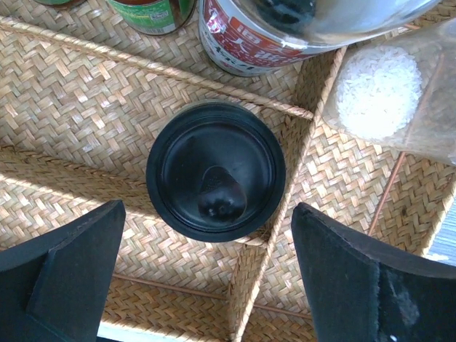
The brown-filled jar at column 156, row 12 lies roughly 10.2 cm from the fingertips.
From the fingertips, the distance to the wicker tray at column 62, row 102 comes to 15.2 cm.
